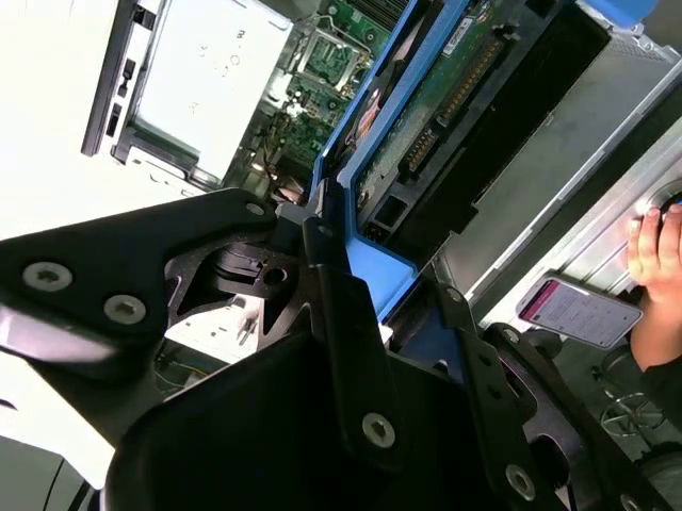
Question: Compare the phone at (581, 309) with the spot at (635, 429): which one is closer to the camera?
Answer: The phone at (581, 309), it seems.

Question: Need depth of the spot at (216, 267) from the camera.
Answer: Close to 104mm.

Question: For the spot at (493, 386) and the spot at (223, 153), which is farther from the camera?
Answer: Probably the spot at (223, 153).

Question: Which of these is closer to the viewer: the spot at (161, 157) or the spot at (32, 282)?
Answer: The spot at (32, 282) sits closer.

